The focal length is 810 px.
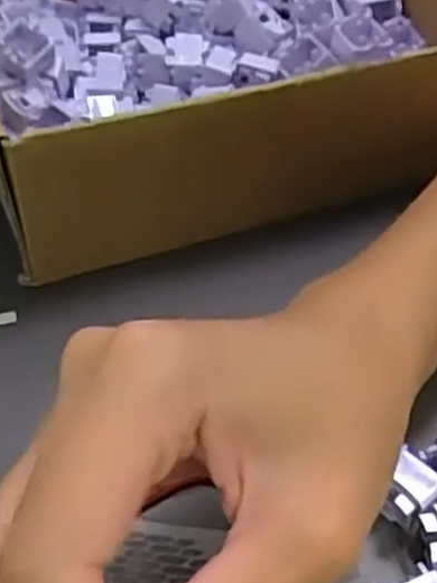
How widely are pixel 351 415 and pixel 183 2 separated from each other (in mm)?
296

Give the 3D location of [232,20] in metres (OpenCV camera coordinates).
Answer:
(0.006, -0.127, 0.383)

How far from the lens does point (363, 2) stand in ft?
1.211

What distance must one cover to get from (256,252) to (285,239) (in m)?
0.015

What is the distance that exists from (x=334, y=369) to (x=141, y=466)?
0.193ft

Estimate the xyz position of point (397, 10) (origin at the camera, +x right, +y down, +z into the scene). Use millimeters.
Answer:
(80, -126, 368)

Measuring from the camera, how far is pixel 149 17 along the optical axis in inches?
16.58

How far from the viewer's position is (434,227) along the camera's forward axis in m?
0.265

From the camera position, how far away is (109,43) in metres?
0.412

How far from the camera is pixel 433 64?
0.320 metres

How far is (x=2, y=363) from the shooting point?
0.960ft

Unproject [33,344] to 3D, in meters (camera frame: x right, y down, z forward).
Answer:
(-0.069, 0.020, 0.299)

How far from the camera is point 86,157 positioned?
283 mm

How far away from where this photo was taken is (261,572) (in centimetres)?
16.2

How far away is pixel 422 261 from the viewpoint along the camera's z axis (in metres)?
0.240
